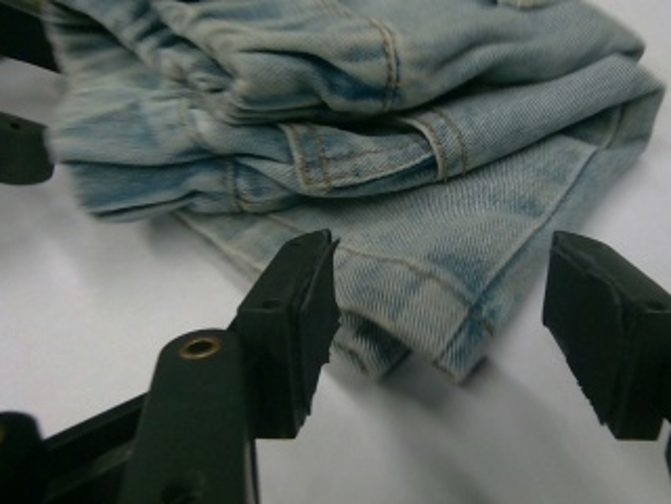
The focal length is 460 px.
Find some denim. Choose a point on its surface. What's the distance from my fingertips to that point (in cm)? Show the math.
Where the fingertips would meet: pixel (440, 278), depth ≈ 11.2 cm
Denim: pixel (428, 127), depth ≈ 13.4 cm
Forward = object depth - fingertip depth = 13.4 - 11.2 = 2.2 cm
Right of the fingertips ≈ -0.2 cm
Down from the fingertips ≈ -4.3 cm
Total distance = √(forward² + right² + down²) = √(2.2² + (-0.2)² + (-4.3)²) = 4.8 cm
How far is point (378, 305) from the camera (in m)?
0.12
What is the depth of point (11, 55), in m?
0.19
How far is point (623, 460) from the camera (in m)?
0.11
